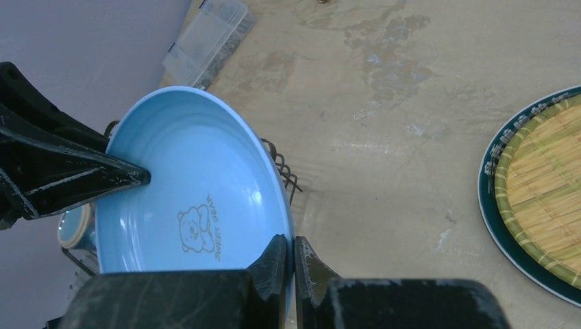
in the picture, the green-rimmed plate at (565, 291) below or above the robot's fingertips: Below
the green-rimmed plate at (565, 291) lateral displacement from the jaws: Right: 22 centimeters
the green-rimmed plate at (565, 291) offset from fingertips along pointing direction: 2 centimeters
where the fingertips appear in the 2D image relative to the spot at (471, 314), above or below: Above
